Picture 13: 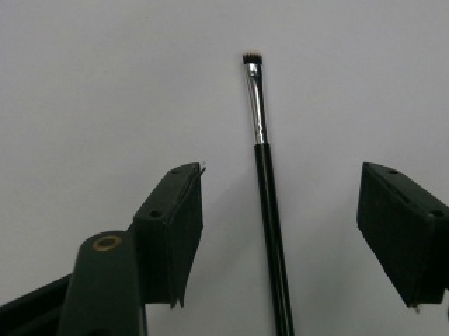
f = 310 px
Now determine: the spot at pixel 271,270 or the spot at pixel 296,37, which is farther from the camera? Looks like the spot at pixel 296,37.
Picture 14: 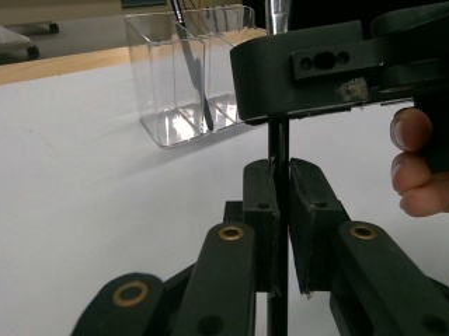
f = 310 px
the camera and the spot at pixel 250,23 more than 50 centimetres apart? nope
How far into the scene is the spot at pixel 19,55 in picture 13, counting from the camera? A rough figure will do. Looks like 17 centimetres.
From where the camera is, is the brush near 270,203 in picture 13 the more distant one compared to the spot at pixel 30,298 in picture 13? yep
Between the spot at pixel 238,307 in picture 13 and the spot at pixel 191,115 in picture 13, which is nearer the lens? I'd say the spot at pixel 238,307 in picture 13.
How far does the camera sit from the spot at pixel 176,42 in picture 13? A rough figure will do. The camera is 16 centimetres from the spot at pixel 176,42 in picture 13.
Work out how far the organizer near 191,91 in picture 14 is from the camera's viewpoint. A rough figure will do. Somewhere near 27 centimetres.
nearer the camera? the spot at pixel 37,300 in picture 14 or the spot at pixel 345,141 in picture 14 The spot at pixel 37,300 in picture 14.
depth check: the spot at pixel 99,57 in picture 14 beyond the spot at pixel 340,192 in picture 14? yep
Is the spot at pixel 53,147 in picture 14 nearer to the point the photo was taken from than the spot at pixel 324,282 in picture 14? nope
